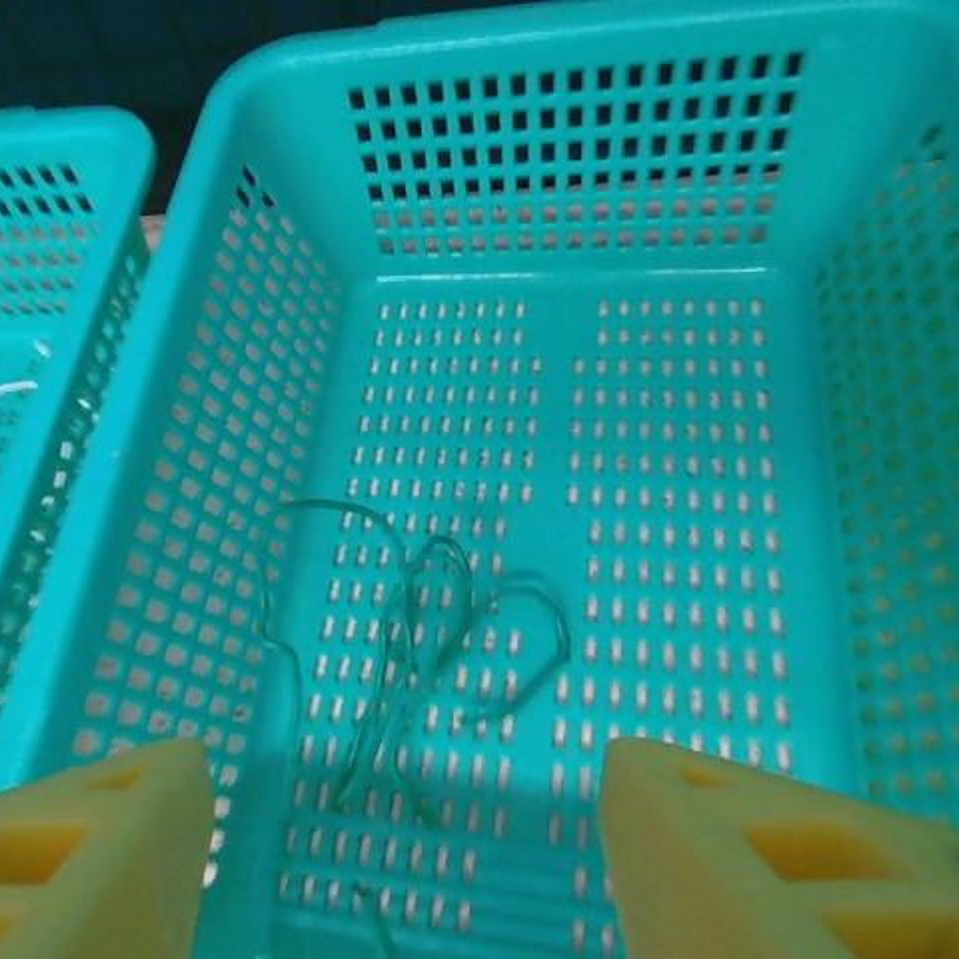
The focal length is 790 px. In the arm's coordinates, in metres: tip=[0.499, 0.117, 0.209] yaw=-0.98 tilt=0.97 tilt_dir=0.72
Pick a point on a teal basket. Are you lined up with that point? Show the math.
Teal basket: pixel (636, 298)
Where the gripper would land if lowered vertically: (514, 860)
Gap right in the image ~ 0.071 m
Gap up in the image ~ 0.217 m
Image right, in the arm's axes = (cos(yaw), sin(yaw)) = (cos(-0.98), sin(-0.98)) = (0.557, -0.830)
Image up, in the arm's axes = (-sin(yaw), cos(yaw)) = (0.830, 0.557)
Move = gap right * image right + gap up * image up = 0.071 * (0.557, -0.830) + 0.217 * (0.830, 0.557) = (0.220, 0.062) m
Target = tip + move = (0.499, 0.117) + (0.220, 0.062) = (0.719, 0.179) m
Length of the move = sqrt(0.220**2 + 0.062**2) = 0.229 m
Lined up (within 0.02 m)? 0.229 >= 0.02, so no
